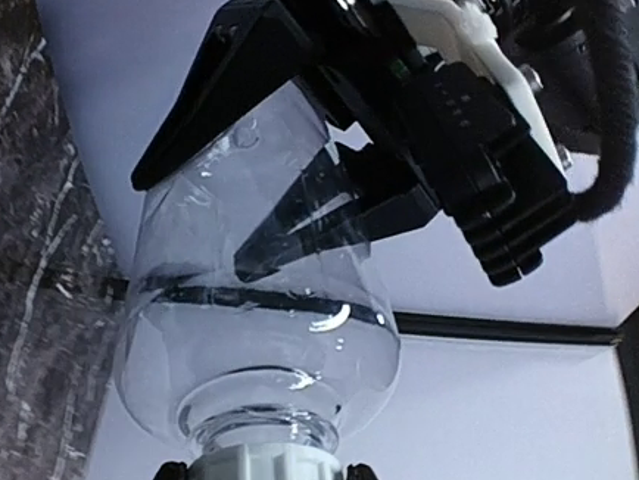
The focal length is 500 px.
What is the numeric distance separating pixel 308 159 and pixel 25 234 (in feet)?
1.373

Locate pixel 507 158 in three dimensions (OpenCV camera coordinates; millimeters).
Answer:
(36, -15, 91)

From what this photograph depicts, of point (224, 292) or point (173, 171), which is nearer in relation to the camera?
point (224, 292)

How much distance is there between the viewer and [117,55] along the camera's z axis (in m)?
0.490

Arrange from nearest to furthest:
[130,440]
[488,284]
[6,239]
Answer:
[6,239]
[130,440]
[488,284]

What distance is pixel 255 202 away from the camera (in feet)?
0.401

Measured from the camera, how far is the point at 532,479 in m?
0.726

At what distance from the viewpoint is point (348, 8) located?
138mm

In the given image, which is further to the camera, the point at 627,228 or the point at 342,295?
the point at 627,228

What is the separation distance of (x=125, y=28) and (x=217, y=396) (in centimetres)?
48.2

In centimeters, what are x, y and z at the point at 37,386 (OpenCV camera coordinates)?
(-31.2, 16.8, 48.7)

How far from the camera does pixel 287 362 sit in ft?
0.311

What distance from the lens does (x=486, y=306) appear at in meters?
0.856

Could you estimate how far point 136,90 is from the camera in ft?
1.731

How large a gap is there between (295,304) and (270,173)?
0.149 ft

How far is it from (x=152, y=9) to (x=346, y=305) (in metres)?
0.455

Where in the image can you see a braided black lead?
[614,99]

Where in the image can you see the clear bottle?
[251, 348]

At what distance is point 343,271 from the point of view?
0.110 metres

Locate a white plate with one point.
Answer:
(463, 39)
